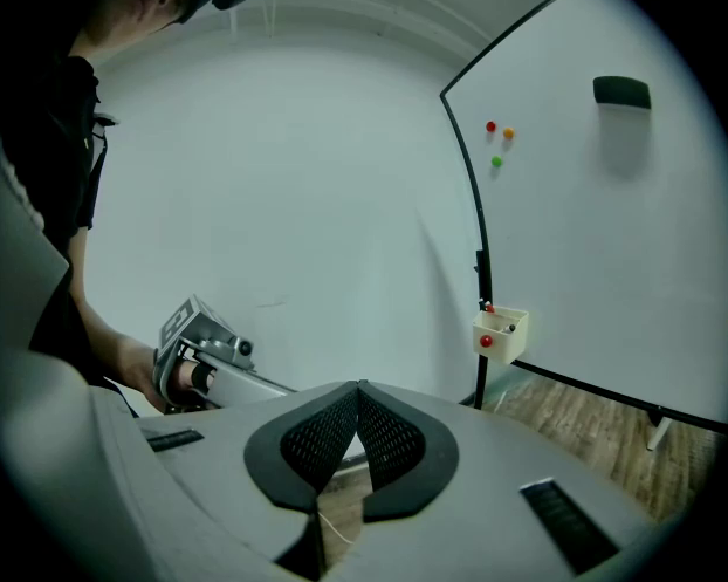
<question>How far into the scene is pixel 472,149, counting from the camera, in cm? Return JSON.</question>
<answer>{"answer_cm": 38.5}</answer>
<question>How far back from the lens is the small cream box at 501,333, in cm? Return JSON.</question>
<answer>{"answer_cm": 33.9}</answer>
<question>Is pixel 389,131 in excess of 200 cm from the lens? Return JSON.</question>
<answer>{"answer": false}</answer>
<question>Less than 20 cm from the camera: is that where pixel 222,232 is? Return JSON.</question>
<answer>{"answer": false}</answer>
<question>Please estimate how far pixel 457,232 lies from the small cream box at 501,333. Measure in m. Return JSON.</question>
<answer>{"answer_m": 0.818}</answer>
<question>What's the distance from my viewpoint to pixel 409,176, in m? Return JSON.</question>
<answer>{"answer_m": 0.844}</answer>
